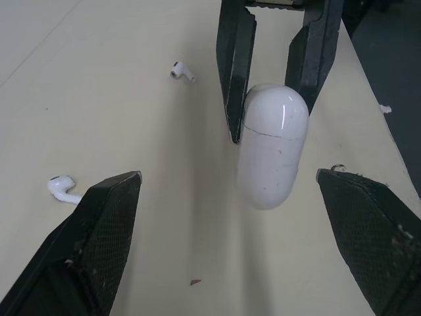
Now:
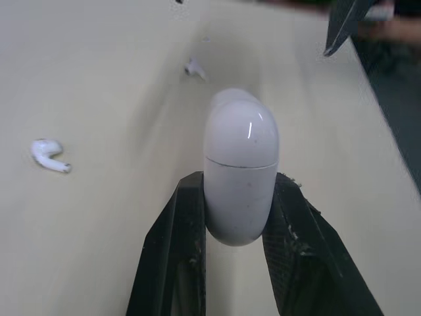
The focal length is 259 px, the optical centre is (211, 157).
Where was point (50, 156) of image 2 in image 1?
[65, 191]
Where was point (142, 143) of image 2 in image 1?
[146, 161]
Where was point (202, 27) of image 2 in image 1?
[180, 18]
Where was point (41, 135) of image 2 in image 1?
[52, 170]
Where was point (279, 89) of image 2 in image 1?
[267, 78]
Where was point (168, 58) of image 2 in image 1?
[152, 62]
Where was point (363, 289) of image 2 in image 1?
on the gripper
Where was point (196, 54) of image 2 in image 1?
[179, 52]
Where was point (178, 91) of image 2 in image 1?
[169, 98]
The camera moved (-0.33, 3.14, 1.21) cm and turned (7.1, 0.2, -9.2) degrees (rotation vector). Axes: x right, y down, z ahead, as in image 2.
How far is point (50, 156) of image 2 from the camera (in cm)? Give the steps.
Same point in image 1: (65, 191)
Lens distortion: small
With the camera's turn undone = (65, 191) rotated by (-7.1, -0.2, 9.2) degrees = (55, 200)
Shift in y = 200 - 156 = 44 px
Pixels from centre = 200 - 157 = 43 px
Depth = (focal length * move down - pixels from centre * move ahead) / shift = (259 * 3.14 - 43 * 1.21) / 44 = (813.26 - 52.03) / 44 = 761.23 / 44 = 17.3 cm
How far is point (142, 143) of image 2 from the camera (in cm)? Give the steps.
Same point in image 1: (146, 161)
Lens distortion: small
With the camera's turn undone = (146, 161) rotated by (-7.1, -0.2, 9.2) degrees = (142, 183)
Shift in y = 183 - 143 = 40 px
Pixels from centre = 183 - 157 = 26 px
Depth = (focal length * move down - pixels from centre * move ahead) / shift = (259 * 3.14 - 26 * 1.21) / 40 = (813.26 - 31.46) / 40 = 781.8 / 40 = 19.5 cm
